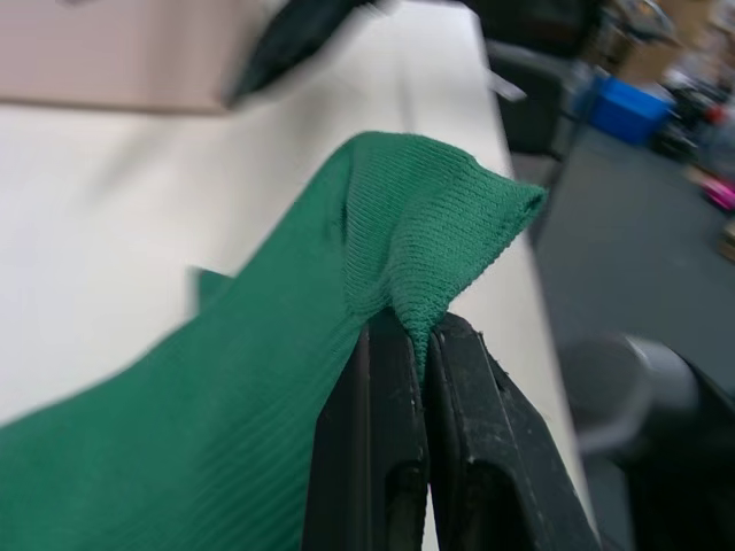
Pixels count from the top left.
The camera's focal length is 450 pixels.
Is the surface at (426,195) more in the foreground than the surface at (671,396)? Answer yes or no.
yes

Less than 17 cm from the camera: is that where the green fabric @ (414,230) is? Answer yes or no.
yes

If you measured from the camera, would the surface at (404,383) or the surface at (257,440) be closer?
the surface at (404,383)

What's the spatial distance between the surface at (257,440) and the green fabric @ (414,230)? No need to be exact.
6 cm

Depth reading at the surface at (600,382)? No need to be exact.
32 cm

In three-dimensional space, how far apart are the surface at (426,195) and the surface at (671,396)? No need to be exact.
28 cm

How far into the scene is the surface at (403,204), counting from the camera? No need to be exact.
11 cm

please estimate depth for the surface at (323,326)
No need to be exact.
12 cm

